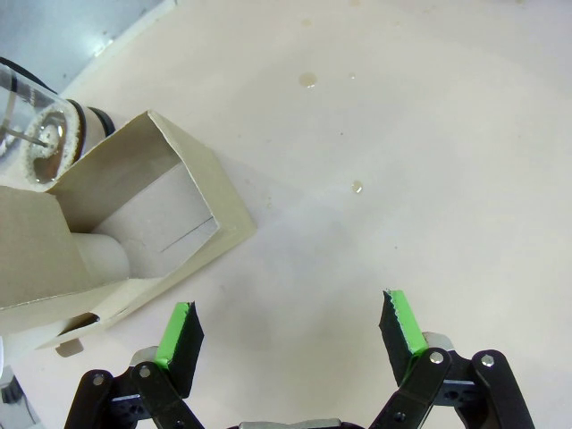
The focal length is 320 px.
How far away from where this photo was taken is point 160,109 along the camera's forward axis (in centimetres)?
26.5

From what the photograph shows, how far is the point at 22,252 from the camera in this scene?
119 mm

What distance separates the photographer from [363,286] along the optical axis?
23.1 centimetres

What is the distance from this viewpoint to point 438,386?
7.8 centimetres

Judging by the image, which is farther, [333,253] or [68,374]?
[68,374]

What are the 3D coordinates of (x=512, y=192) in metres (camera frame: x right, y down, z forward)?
(0.184, -0.022, 0.218)

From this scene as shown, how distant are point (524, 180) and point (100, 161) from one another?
1.051 ft

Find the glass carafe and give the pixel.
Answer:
[35,125]

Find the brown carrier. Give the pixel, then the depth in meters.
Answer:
(135, 210), 0.261 meters

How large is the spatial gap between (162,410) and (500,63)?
33.7 cm

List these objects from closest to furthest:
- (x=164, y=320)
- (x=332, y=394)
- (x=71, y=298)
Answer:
1. (x=71, y=298)
2. (x=332, y=394)
3. (x=164, y=320)

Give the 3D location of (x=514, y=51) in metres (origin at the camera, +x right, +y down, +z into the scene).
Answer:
(0.217, -0.160, 0.223)

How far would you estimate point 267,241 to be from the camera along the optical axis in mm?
243

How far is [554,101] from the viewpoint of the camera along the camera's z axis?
0.704 ft

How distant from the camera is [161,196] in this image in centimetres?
25.8

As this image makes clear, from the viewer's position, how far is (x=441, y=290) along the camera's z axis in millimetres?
222

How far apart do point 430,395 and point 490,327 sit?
189 mm

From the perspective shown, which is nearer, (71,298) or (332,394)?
(71,298)

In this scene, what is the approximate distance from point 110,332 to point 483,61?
0.42m
